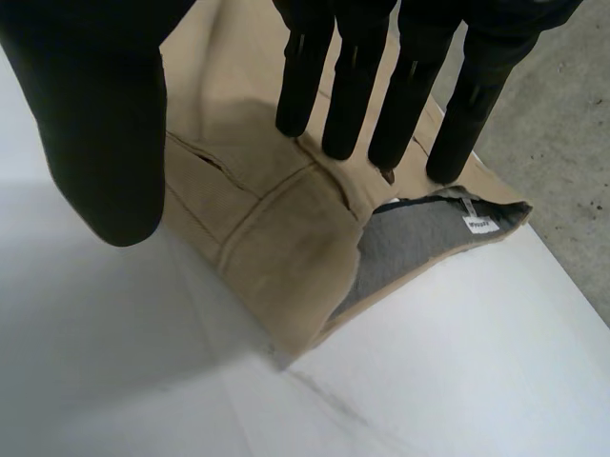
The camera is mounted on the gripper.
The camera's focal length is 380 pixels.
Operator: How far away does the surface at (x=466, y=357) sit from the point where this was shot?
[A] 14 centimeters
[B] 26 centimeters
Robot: B
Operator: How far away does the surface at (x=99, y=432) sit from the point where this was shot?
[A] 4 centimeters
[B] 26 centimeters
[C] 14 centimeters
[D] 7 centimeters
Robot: C
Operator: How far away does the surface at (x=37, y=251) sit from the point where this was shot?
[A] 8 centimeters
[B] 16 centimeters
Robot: B
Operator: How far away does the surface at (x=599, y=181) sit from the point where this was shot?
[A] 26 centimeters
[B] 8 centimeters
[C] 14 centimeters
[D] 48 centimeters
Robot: D
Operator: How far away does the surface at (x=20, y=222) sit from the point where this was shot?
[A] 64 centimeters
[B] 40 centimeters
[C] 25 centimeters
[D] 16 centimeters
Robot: D
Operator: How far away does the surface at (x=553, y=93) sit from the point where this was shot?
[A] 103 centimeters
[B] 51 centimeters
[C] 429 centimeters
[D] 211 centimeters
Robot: B
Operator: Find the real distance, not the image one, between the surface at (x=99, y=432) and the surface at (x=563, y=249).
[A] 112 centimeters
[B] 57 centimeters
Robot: B
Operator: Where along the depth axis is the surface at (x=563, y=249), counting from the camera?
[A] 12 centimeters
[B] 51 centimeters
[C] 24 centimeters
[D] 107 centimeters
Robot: B
